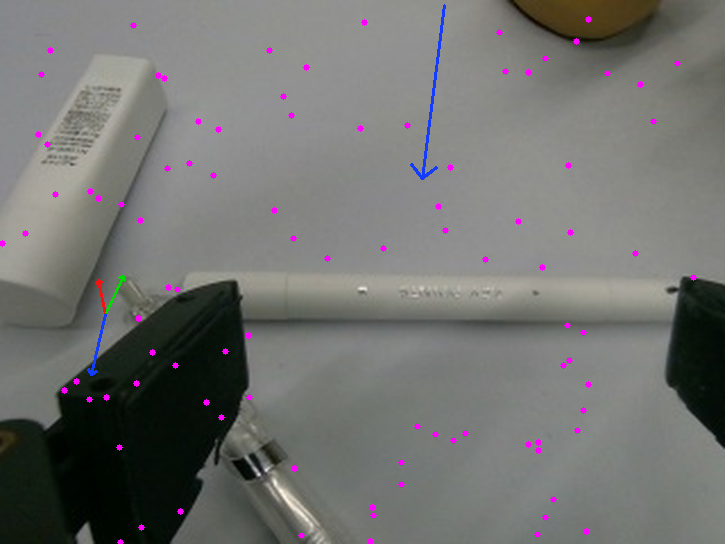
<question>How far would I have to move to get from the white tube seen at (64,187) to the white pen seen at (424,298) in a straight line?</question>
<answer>approx. 10.0 centimeters</answer>
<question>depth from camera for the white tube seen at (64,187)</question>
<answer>approx. 13.6 centimeters</answer>
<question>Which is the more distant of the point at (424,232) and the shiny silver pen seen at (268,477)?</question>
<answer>the point at (424,232)</answer>
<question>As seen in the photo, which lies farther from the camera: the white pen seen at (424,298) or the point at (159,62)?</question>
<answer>the point at (159,62)</answer>
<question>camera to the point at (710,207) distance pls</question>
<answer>approx. 16.6 centimeters</answer>
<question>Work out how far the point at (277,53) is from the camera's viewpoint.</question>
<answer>approx. 20.3 centimeters</answer>
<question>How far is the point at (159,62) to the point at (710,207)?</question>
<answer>approx. 21.4 centimeters</answer>
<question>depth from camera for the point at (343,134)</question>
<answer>approx. 17.9 centimeters</answer>
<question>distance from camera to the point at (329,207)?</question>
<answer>approx. 16.1 centimeters</answer>
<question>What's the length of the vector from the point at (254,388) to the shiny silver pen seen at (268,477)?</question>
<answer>approx. 2.3 centimeters</answer>
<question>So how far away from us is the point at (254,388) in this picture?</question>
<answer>approx. 12.9 centimeters</answer>
